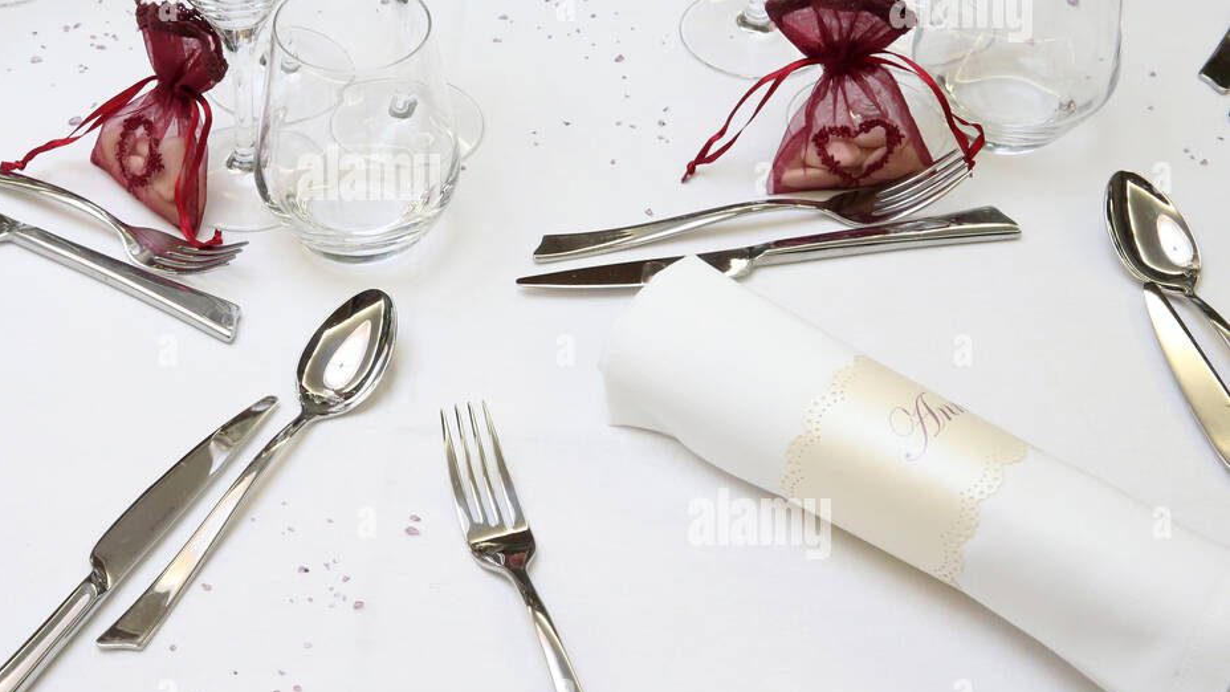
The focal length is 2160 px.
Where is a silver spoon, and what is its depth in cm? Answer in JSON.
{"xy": [321, 398], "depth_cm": 79.7}
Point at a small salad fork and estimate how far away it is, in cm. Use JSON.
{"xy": [510, 549], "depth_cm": 75.0}
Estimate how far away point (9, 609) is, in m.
0.741
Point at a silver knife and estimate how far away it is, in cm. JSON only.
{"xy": [798, 248], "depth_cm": 84.6}
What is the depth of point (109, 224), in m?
0.870
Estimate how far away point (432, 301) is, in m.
0.839
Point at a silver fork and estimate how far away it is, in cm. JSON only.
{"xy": [831, 206], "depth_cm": 86.4}
